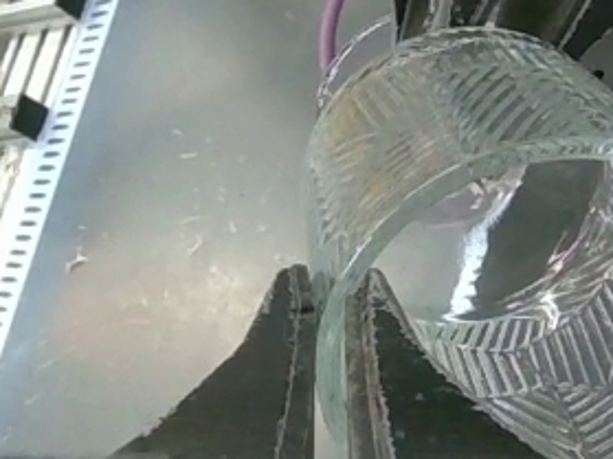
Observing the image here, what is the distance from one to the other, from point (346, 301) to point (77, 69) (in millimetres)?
651

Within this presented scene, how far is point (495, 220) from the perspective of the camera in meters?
0.19

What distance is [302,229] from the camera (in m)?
0.55

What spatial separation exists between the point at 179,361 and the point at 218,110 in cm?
16.8

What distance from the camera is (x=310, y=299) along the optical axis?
0.419 ft

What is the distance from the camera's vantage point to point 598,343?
0.556ft

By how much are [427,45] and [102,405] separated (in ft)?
1.51

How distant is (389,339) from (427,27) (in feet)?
0.35

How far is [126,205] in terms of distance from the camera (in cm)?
64.5

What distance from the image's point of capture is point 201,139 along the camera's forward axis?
2.059 ft

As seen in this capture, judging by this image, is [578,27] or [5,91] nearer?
[578,27]

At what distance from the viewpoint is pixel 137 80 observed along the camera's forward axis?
0.69 m

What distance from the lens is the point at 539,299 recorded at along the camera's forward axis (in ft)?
0.60

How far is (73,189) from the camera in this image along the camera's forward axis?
68.5 centimetres

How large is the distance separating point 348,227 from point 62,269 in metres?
0.55

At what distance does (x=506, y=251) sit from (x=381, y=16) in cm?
40.9

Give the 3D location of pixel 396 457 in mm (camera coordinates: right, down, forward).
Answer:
(7, 18, 77)

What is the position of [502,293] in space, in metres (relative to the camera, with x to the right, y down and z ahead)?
(0.039, 0.012, 0.186)

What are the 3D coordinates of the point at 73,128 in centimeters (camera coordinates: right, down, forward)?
(-17.2, -7.6, 71.1)
